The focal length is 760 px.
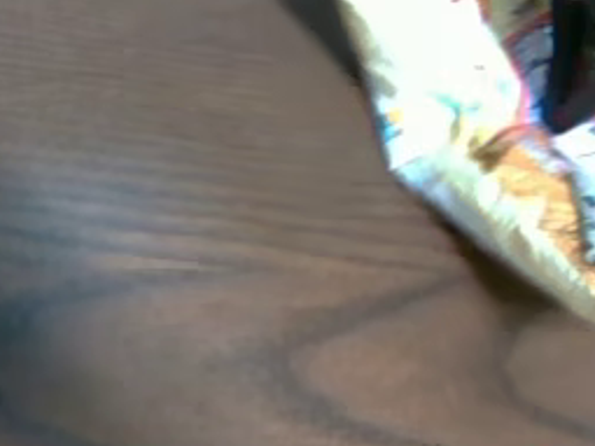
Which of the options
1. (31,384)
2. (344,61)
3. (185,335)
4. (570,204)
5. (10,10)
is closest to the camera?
(31,384)

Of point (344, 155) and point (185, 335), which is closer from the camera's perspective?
point (185, 335)

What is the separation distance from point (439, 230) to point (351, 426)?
4.00 inches

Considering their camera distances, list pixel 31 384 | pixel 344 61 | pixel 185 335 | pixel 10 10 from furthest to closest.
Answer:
1. pixel 344 61
2. pixel 10 10
3. pixel 185 335
4. pixel 31 384

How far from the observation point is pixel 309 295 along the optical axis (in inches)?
11.73

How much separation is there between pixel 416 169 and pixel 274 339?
0.105 m

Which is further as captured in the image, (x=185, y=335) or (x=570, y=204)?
(x=570, y=204)

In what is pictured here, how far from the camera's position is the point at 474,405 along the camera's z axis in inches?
12.28

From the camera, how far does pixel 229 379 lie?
266 mm

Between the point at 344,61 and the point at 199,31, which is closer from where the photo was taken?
the point at 199,31

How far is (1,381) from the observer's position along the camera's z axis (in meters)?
0.227

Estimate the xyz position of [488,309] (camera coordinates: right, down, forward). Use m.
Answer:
(0.076, 0.036, 0.337)

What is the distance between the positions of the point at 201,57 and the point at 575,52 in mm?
145

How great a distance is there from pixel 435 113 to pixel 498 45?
0.121 feet

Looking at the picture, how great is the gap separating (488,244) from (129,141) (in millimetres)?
152

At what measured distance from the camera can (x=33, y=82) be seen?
280 mm

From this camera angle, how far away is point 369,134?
0.350m

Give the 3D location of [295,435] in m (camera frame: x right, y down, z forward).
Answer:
(-0.002, 0.074, 0.269)

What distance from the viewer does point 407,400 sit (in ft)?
0.977

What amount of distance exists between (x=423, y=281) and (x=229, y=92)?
111mm

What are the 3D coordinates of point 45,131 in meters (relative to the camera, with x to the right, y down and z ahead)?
(-0.094, -0.034, 0.273)

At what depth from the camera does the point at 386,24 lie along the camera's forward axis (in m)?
0.326

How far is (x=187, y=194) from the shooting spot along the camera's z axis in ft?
0.956
